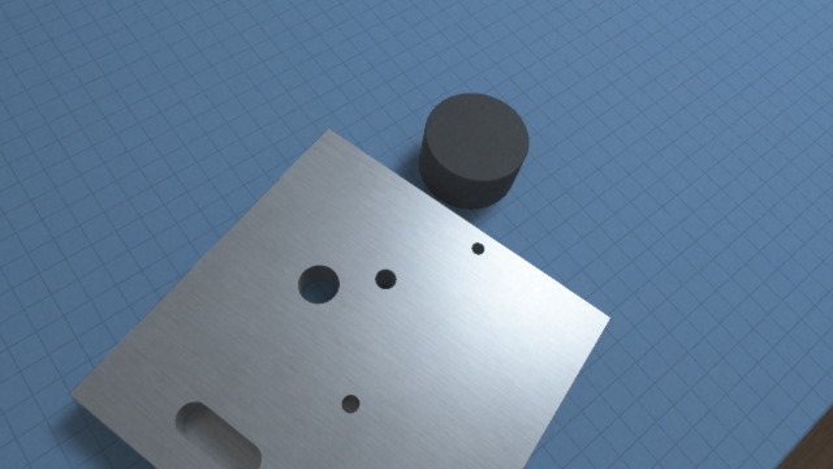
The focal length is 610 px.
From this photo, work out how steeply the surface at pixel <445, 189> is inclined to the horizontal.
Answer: About 90°.
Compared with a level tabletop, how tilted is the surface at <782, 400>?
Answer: About 0°.
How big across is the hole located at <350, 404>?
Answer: About 9 mm.
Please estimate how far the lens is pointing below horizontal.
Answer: About 64°.
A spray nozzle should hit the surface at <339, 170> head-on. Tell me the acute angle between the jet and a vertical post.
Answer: About 0°.
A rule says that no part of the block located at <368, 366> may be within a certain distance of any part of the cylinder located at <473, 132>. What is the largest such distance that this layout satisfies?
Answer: About 14 mm.
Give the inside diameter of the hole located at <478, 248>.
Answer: About 8 mm.
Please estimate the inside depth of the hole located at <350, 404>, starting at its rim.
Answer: About 15 mm.
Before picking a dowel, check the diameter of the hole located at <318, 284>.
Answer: About 21 mm.
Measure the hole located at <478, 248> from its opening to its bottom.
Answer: About 9 mm.
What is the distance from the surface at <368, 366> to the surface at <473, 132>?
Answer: About 146 mm.
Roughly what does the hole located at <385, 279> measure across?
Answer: About 11 mm.
